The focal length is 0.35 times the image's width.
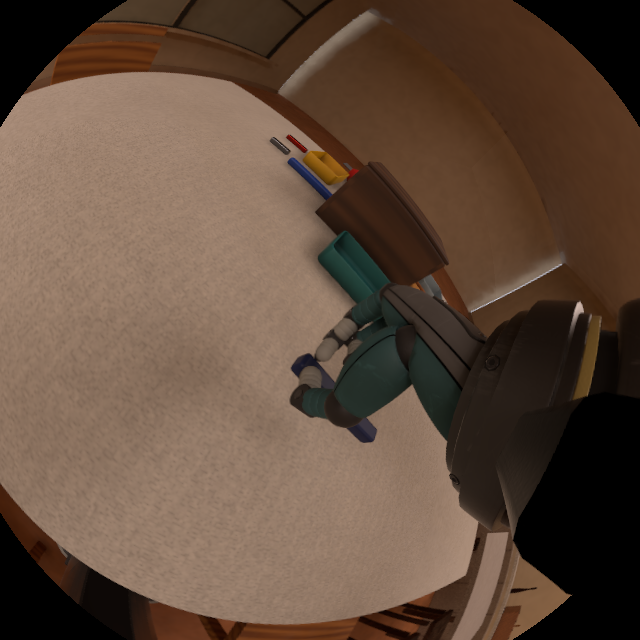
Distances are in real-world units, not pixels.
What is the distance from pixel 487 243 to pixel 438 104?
4.189 metres

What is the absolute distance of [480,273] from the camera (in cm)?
572.4

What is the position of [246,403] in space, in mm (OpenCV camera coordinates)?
(-61, 69, 171)

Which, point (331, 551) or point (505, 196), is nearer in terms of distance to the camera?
point (331, 551)

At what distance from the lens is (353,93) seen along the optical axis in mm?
3799

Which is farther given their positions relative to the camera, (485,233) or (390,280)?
(485,233)

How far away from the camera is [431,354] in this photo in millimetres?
61

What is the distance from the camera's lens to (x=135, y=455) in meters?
0.095

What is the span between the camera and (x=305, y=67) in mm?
3469

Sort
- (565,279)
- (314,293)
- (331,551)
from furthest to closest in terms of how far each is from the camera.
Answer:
(565,279) → (314,293) → (331,551)

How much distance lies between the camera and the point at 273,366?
20.3cm

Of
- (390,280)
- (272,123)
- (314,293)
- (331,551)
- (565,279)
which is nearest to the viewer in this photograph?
(331,551)

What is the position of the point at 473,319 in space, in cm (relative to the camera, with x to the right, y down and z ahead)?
(490.6, -1.6, 604.0)

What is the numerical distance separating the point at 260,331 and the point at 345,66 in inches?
297.02

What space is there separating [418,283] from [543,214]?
7.558 meters

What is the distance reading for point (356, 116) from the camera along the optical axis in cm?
426.5

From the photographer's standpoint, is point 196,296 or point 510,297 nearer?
point 196,296

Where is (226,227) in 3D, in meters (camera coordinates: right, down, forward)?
(-0.107, -0.106, 0.228)

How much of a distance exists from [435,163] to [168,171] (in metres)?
6.625

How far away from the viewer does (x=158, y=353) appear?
137mm

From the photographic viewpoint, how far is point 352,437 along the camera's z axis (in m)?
0.228

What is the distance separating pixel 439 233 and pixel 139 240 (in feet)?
22.945

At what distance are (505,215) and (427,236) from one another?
23.097 feet
